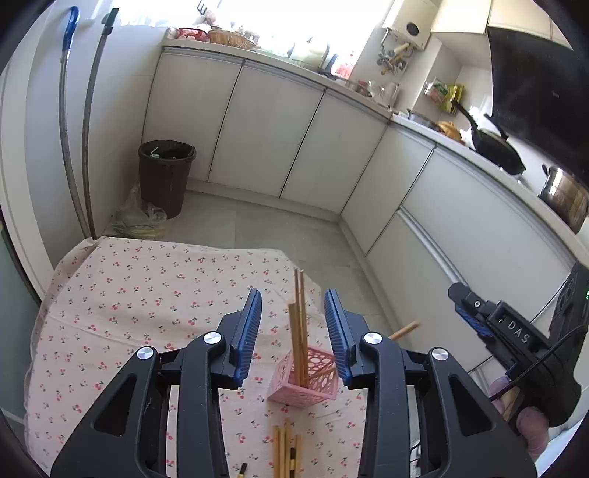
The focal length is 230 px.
| foreground pick, the spot at column 311, row 367 vs the spot at column 464, row 145 | spot at column 311, row 367 |
| the spot at column 260, row 413–the spot at column 311, row 367 distance (metres) | 0.114 |
| Distance (the spot at column 269, row 168, the spot at column 464, row 145) (metres) | 1.217 |
| the spot at column 164, row 110 depth from viewpoint (metres) | 0.802 |
